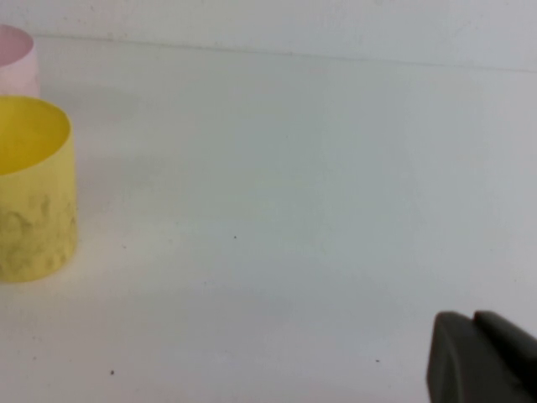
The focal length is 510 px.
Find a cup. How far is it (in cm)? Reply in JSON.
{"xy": [38, 188], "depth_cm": 25.0}
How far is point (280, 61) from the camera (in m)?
0.55
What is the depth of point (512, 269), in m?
0.34
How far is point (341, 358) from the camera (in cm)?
27.9
